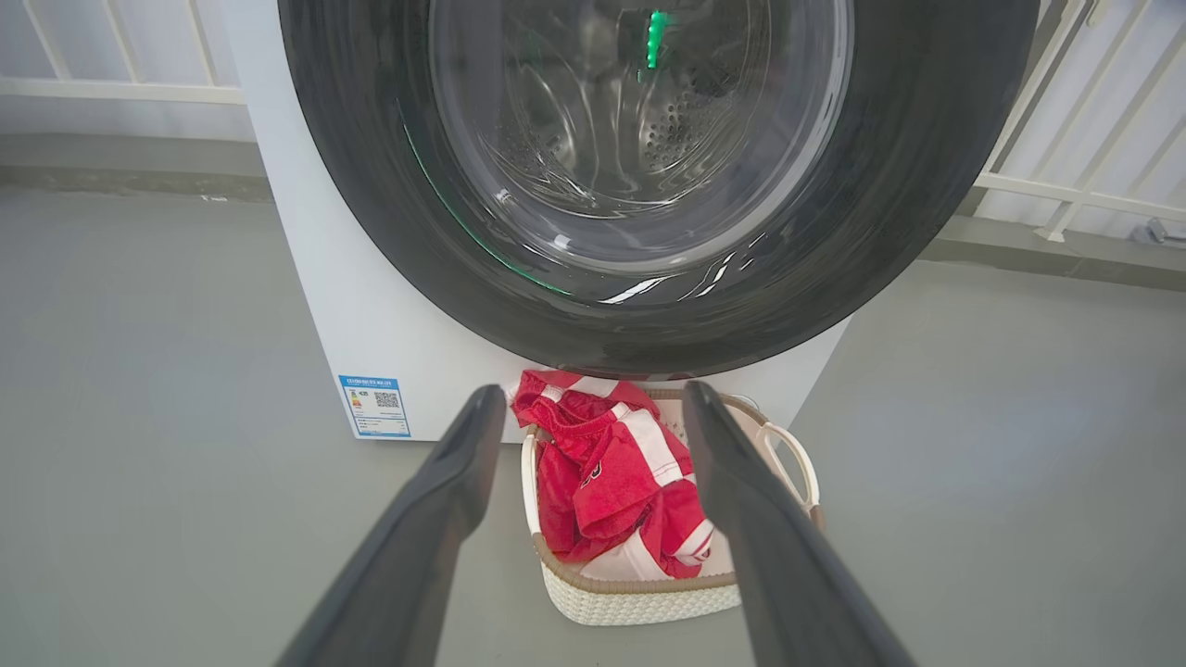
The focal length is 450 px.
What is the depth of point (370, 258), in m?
0.428
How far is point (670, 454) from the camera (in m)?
0.436
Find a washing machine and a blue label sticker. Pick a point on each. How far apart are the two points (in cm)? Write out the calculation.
Washing machine: pixel (607, 188), depth: about 42.6 cm
Blue label sticker: pixel (372, 392), depth: about 54.1 cm
Offset across the image: about 35.3 cm
Depth offset = 54.1 - 42.6 = 11.5 cm
Distance = sqrt(offset across the image^2 + depth offset^2) = sqrt(35.3^2 + 11.5^2) = 37.1 cm
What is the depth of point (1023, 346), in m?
0.929
